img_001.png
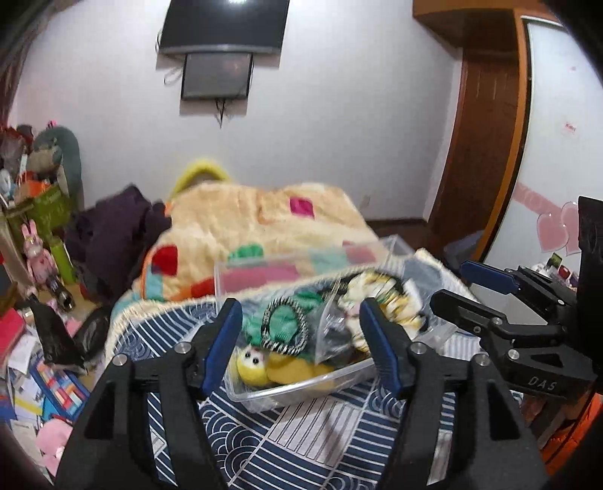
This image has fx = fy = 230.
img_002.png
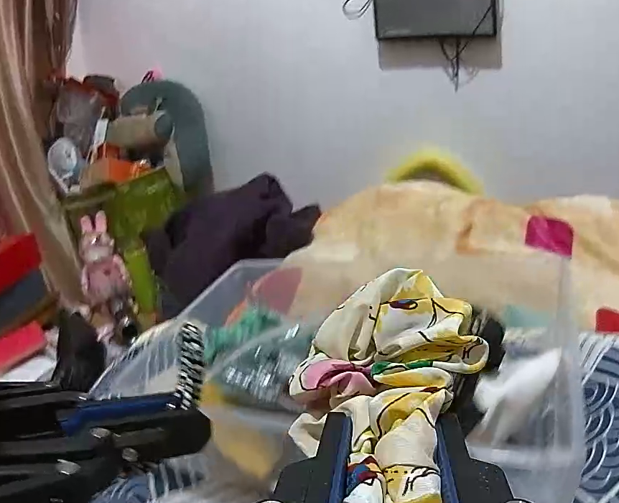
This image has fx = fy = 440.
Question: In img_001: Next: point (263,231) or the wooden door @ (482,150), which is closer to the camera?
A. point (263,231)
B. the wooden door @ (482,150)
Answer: A

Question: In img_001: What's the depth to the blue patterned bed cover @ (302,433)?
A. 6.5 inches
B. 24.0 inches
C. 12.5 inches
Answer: A

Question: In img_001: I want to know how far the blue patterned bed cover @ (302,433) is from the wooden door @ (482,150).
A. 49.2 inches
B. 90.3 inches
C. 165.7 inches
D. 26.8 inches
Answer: B

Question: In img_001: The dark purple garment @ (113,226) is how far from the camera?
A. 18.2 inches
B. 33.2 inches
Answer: A

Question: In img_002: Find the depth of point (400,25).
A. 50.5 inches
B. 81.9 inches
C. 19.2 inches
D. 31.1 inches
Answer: A

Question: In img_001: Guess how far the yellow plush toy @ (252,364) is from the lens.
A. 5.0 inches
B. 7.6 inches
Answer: B

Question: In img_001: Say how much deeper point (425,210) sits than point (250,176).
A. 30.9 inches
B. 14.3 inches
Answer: A

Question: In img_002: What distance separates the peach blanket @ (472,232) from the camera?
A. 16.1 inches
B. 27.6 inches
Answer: B

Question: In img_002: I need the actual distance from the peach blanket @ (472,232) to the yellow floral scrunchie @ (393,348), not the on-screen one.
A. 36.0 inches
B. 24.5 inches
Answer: B

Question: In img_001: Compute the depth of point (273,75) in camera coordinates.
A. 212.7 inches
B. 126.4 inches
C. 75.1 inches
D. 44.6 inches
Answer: D

